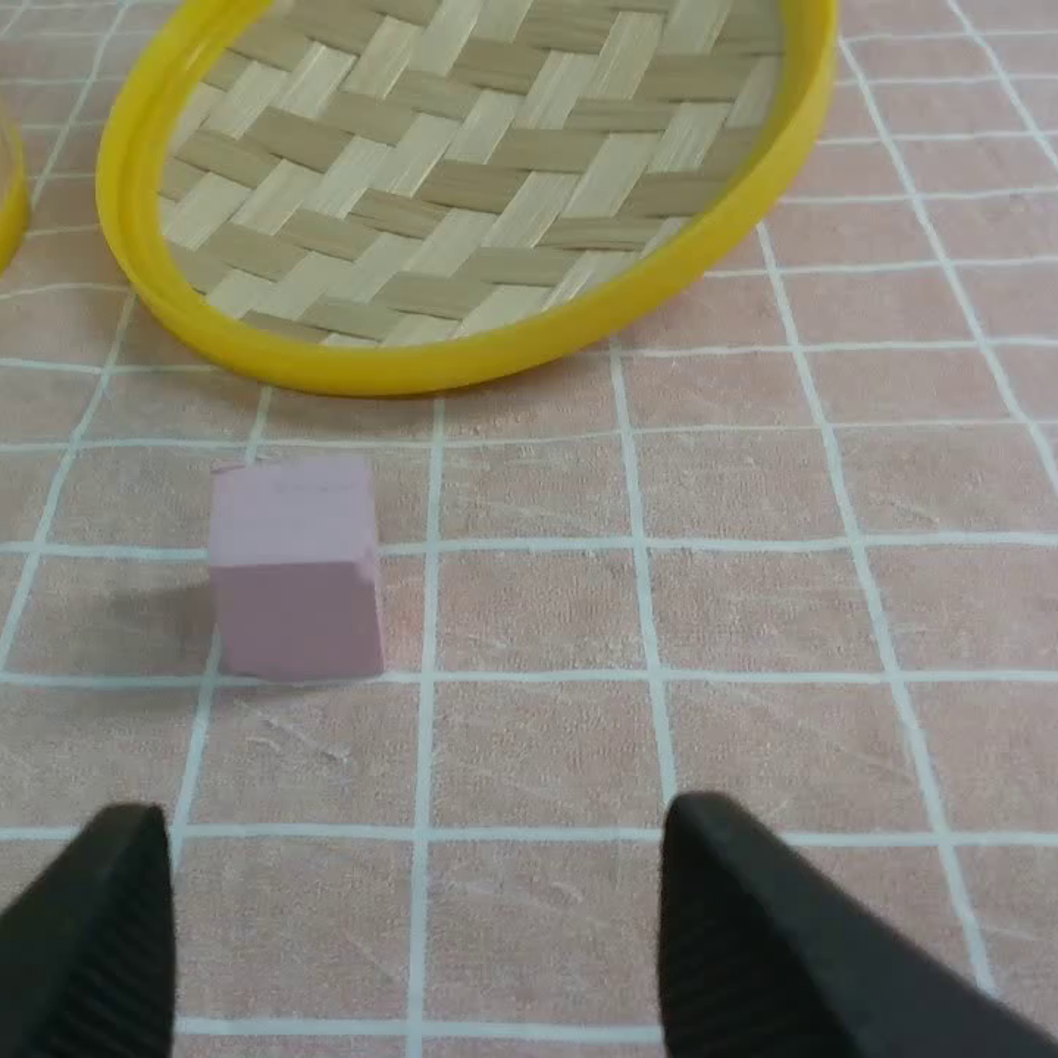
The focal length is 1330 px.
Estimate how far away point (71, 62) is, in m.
0.547
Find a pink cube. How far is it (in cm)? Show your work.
Pixel: (291, 509)
Opposite edges: (288, 462), (300, 680)
Apparent size = √((300 − 288)² + (680 − 462)²) = 218 px
Actual size ≈ 4.7 cm
Distance from the camera = focal length × actual size / apparent size = 1330 × 4.7 / 218 = 28.7 cm
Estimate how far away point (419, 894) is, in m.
0.249
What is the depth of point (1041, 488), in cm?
31.3
